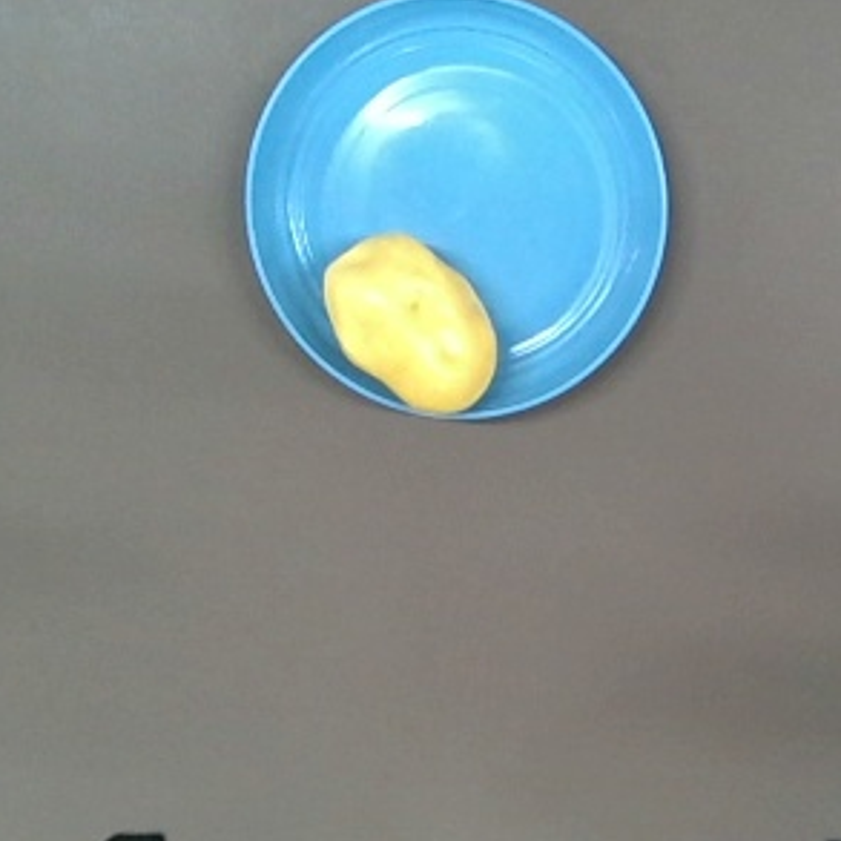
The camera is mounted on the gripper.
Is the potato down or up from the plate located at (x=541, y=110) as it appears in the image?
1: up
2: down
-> 2: down
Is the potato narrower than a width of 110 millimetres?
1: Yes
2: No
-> 1: Yes
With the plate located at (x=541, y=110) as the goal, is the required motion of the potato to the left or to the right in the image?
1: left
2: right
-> 2: right
